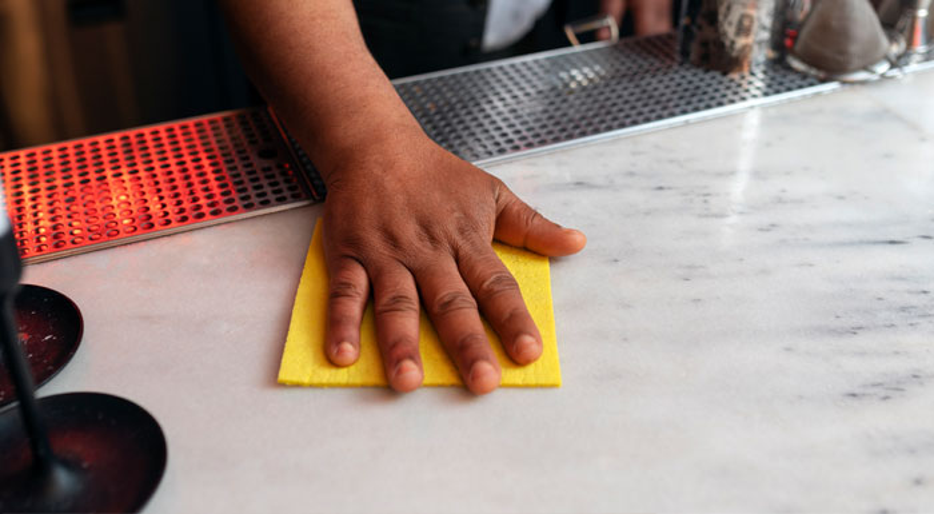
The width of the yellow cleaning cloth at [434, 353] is 160 millimetres.
